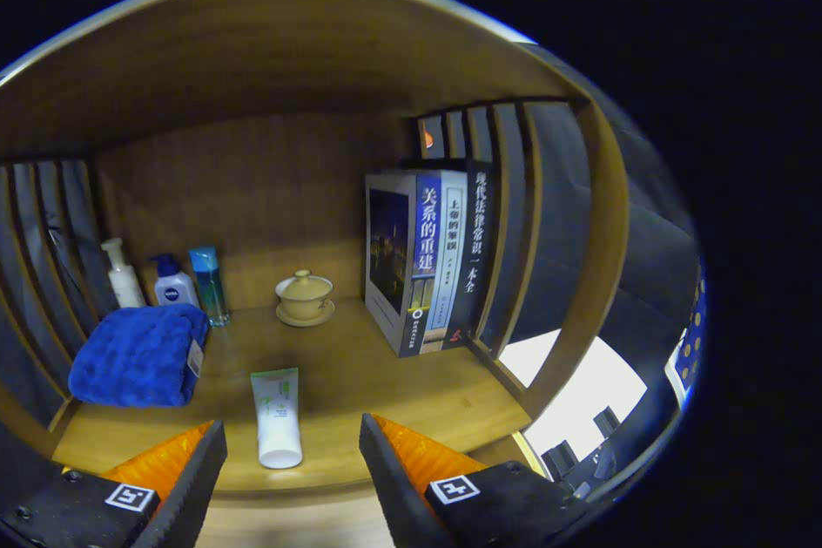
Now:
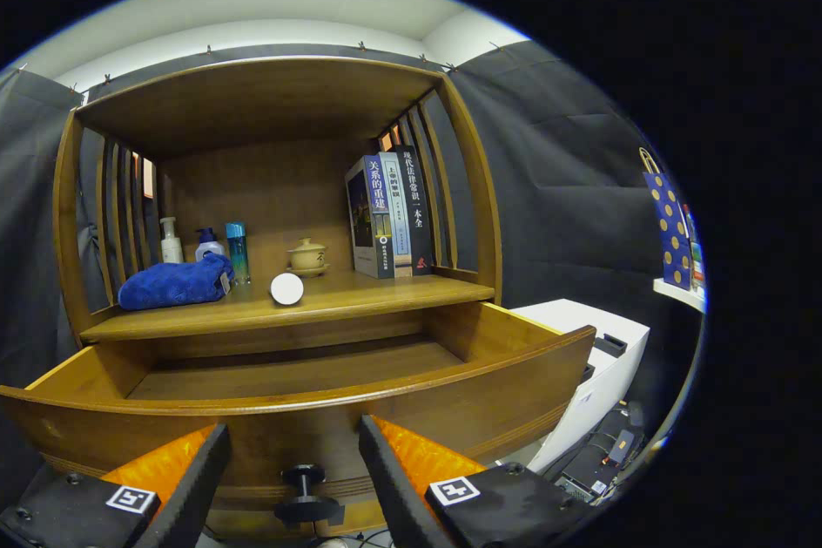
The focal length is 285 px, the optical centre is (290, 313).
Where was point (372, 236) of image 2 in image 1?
[402, 303]
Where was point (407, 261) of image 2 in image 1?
[439, 336]
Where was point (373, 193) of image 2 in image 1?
[420, 244]
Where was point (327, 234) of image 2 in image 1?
[331, 255]
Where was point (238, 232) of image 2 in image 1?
[208, 264]
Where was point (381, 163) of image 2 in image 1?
[441, 192]
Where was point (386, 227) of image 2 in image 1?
[425, 297]
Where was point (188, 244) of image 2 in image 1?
[145, 271]
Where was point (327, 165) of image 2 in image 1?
[339, 154]
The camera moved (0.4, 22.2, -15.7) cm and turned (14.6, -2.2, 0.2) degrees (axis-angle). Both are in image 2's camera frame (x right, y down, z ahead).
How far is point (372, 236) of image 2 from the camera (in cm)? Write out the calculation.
In image 1: (402, 303)
Lens distortion: too large to triangulate
Estimated depth ~ 47.1 cm
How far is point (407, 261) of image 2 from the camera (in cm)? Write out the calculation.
In image 1: (439, 336)
Lens distortion: too large to triangulate
Estimated depth ~ 46.7 cm
